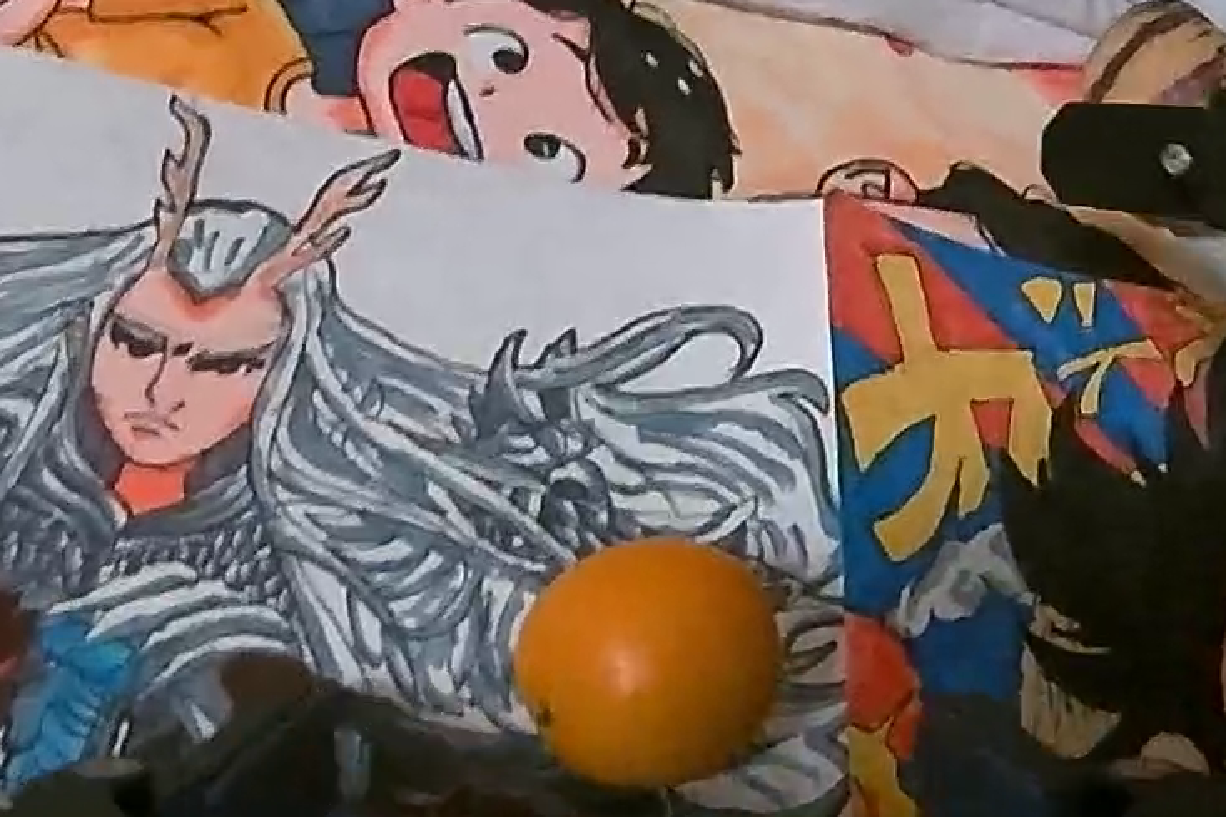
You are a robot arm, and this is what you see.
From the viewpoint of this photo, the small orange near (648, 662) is 15.3 cm away.
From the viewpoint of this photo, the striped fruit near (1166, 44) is 25.4 cm away.
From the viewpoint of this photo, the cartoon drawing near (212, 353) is 19.6 cm away.
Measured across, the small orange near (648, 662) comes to 3.5 cm.
